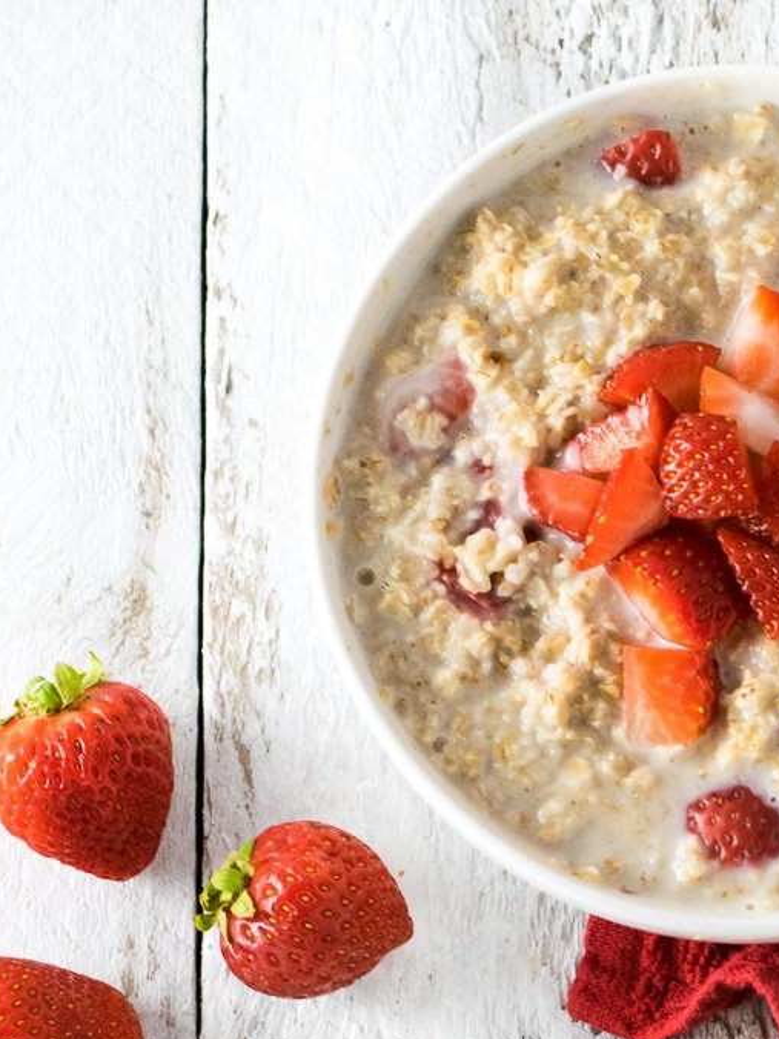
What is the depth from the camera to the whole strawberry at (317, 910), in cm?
76.1
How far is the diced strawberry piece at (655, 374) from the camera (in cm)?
73.6
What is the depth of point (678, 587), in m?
0.734
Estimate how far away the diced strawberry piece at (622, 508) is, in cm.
73.2
